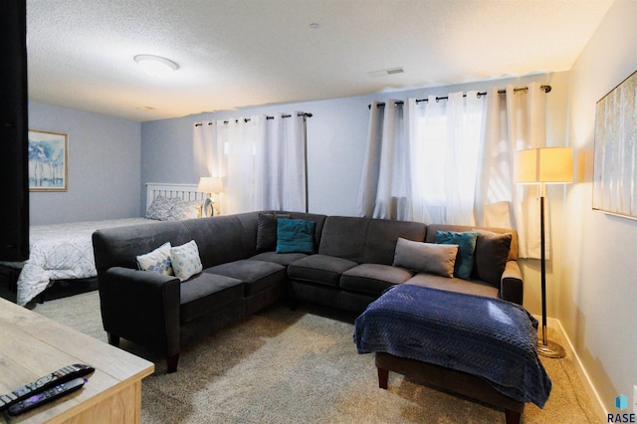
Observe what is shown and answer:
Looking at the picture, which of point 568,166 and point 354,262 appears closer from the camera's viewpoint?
point 568,166

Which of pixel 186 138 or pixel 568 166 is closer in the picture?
pixel 568 166

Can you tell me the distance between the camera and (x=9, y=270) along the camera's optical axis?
327cm

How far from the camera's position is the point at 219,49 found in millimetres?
2605

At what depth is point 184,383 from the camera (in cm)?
206

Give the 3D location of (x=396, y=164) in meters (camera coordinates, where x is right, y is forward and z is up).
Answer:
(0.88, 3.63, 0.53)

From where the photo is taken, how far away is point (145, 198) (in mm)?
5855

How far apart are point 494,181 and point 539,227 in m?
0.57

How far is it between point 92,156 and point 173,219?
1.87 metres

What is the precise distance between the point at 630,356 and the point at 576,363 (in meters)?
0.94

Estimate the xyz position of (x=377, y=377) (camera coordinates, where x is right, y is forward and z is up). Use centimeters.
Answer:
(40, 217, -111)

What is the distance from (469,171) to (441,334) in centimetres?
199

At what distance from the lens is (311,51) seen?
2.60 meters

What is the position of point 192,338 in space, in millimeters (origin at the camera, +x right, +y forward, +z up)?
(-891, 2277, -898)

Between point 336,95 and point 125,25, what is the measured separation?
224 cm

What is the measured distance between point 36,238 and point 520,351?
14.7 ft

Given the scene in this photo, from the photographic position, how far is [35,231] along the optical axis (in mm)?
3898

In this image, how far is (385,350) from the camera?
6.36ft

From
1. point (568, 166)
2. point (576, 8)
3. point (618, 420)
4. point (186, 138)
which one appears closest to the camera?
point (618, 420)

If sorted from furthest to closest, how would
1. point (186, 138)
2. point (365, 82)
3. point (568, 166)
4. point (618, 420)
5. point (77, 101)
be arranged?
1. point (186, 138)
2. point (77, 101)
3. point (365, 82)
4. point (568, 166)
5. point (618, 420)

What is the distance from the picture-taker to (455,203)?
3.27m

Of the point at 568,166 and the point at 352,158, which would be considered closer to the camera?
the point at 568,166

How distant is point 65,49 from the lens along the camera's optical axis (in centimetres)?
264
